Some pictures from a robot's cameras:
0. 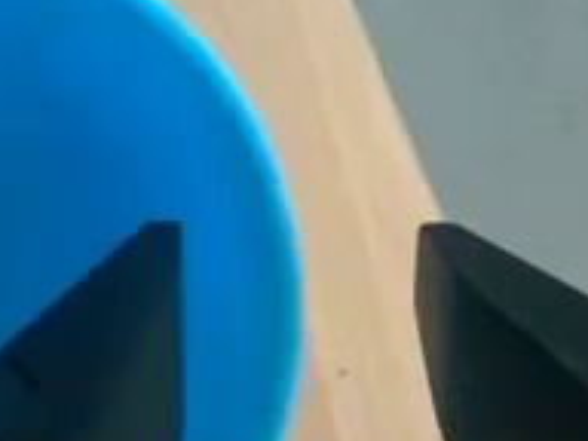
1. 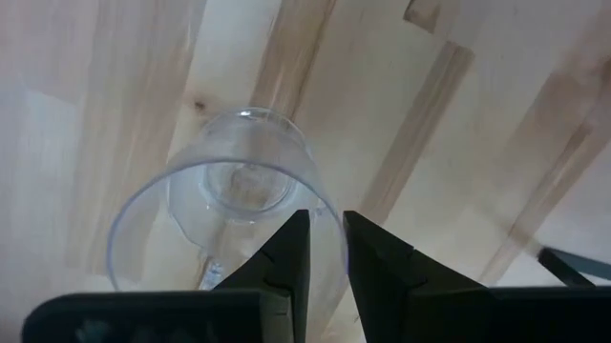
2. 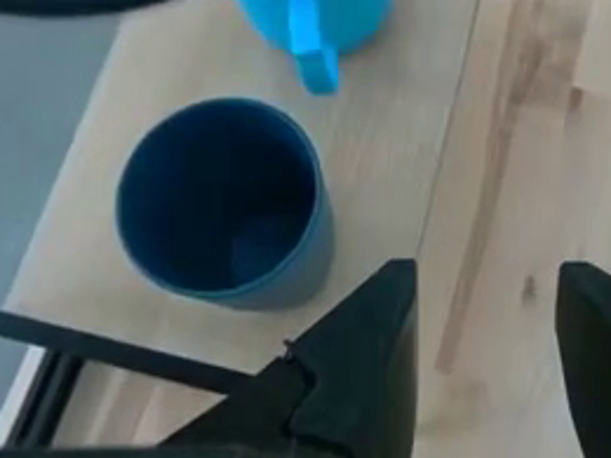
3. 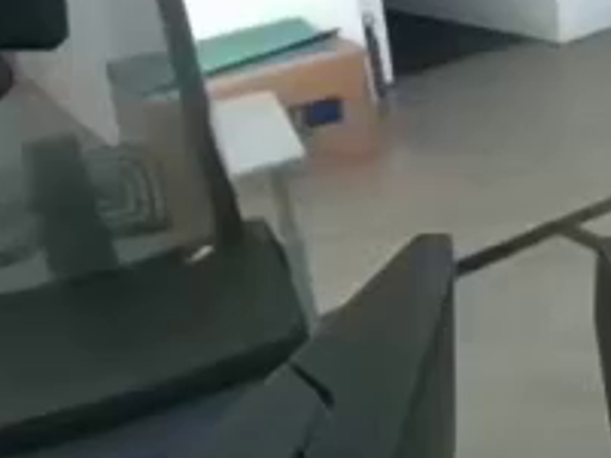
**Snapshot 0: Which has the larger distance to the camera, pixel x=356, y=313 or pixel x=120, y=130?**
Pixel x=356, y=313

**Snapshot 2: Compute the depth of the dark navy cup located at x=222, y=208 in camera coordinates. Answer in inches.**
About 14.5 in

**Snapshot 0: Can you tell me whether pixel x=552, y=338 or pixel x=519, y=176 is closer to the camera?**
Pixel x=552, y=338

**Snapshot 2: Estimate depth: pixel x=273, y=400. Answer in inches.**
About 2.7 in

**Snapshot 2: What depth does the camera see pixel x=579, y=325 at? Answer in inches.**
About 3.6 in

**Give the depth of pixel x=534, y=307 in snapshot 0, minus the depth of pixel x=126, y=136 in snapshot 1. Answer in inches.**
-2.8 in

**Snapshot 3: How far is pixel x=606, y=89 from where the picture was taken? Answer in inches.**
About 137.1 in

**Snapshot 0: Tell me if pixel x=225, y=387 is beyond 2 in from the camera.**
Yes

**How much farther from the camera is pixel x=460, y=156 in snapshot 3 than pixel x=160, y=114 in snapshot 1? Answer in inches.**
116.8 in

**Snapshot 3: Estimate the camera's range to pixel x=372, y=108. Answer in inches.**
About 129.8 in

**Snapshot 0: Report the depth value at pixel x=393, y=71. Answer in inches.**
About 53.3 in

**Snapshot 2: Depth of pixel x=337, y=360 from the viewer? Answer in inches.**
About 3.0 in

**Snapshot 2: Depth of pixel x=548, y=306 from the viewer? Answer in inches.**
About 19.5 in

